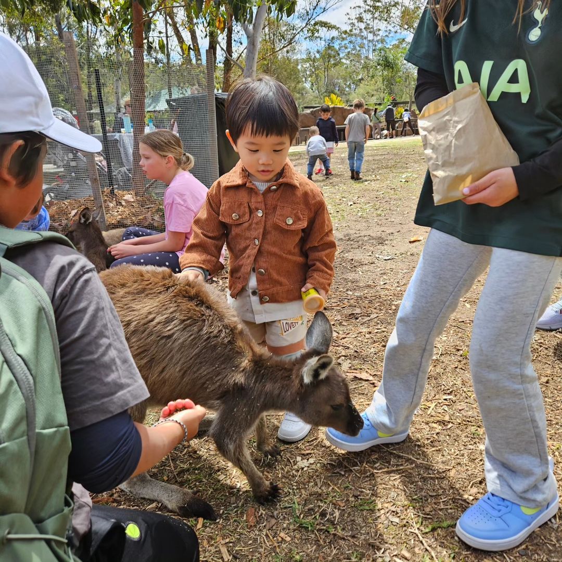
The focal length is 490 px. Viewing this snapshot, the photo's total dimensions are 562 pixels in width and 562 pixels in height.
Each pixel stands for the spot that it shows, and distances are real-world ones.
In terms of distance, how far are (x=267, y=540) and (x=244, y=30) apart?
9549 millimetres

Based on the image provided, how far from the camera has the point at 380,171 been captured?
11.9 metres

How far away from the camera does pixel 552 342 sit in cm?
328

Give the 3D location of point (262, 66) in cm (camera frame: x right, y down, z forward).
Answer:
(-84, -980, 2216)

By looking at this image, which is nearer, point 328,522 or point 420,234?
point 328,522

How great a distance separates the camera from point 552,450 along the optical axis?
2.31m

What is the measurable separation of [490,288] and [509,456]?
25.7 inches

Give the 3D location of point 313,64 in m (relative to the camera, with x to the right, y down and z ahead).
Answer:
(3.05, -20.62, 46.19)

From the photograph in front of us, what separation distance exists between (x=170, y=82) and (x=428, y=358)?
20.3 ft

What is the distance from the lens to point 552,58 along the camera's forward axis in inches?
58.6

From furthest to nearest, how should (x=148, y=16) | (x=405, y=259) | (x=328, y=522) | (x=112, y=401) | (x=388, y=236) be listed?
(x=148, y=16)
(x=388, y=236)
(x=405, y=259)
(x=328, y=522)
(x=112, y=401)

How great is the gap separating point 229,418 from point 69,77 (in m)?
5.48

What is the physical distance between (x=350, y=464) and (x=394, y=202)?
20.8ft

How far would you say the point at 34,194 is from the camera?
1073mm

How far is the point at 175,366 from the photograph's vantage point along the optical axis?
227cm

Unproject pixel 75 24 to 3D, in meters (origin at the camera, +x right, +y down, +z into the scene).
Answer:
(-8.00, -9.99, 18.92)

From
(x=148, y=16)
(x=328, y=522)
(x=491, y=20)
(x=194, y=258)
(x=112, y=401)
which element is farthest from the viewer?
(x=148, y=16)

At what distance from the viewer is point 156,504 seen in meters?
2.31

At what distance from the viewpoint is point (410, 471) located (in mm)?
2312

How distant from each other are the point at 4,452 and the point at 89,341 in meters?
0.26

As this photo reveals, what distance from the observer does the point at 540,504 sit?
187 cm

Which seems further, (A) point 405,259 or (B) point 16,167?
(A) point 405,259

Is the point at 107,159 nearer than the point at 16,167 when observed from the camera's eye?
No
